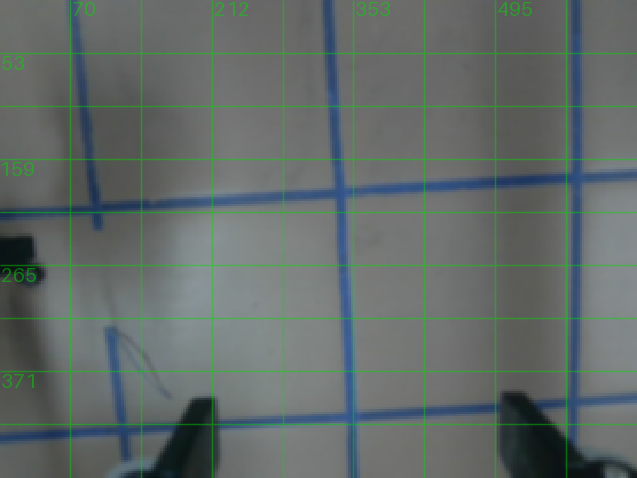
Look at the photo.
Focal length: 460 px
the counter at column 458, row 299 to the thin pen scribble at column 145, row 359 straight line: 33.4 centimetres
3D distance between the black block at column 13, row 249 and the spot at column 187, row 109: 19.8 centimetres
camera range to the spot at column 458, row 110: 45.6 centimetres
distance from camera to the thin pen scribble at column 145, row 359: 48.7 centimetres
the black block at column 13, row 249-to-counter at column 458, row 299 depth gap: 12.8 centimetres
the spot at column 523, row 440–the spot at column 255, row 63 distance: 41.0 centimetres
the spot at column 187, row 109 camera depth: 45.4 centimetres
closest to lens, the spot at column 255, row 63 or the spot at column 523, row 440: the spot at column 523, row 440
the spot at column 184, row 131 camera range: 45.6 centimetres
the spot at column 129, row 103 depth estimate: 45.2 centimetres
